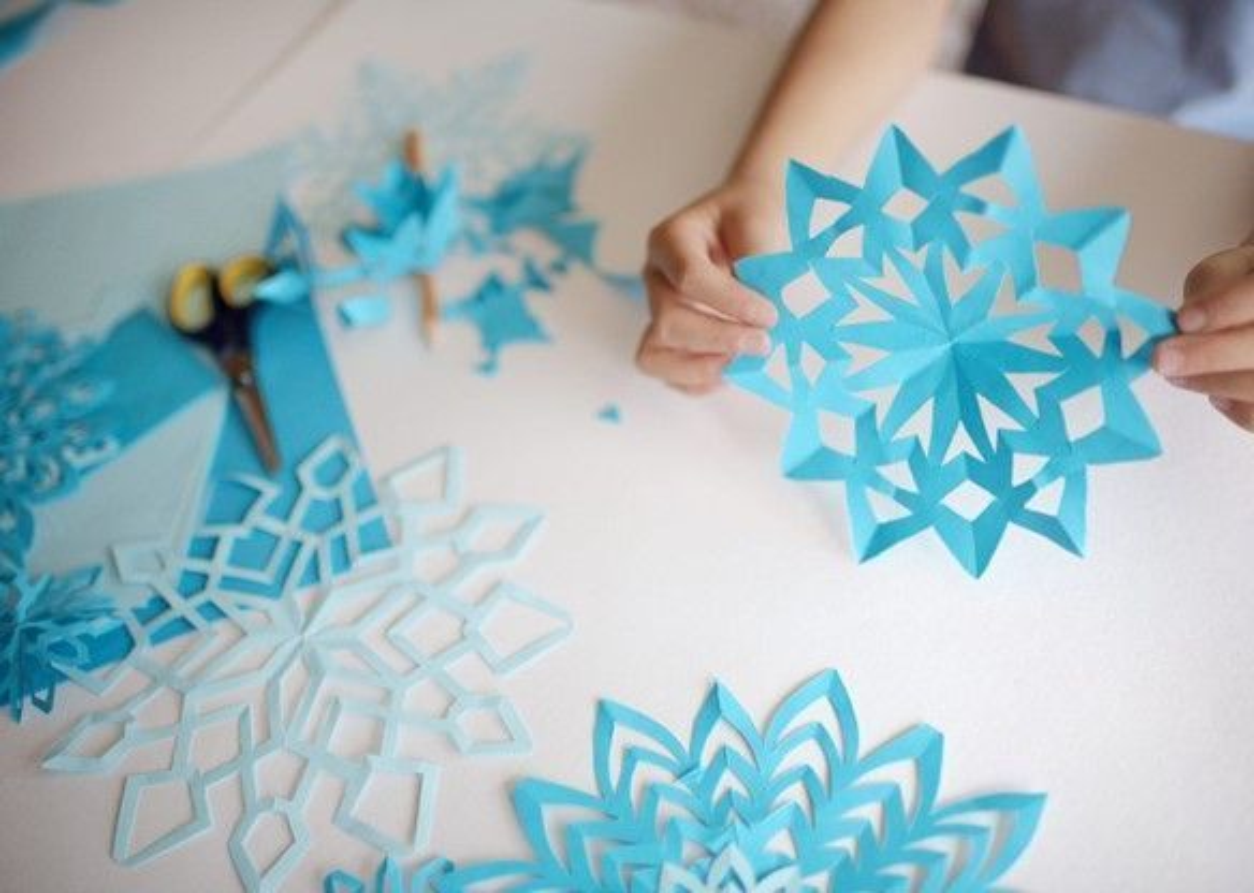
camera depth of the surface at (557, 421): 77.9 centimeters
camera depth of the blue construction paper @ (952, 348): 67.0 centimeters
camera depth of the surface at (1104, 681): 69.1 centimeters
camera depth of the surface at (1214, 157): 77.8 centimeters
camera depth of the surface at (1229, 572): 70.3 centimeters
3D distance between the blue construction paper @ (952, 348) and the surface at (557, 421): 19.6 centimeters
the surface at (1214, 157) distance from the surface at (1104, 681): 25.5 centimeters
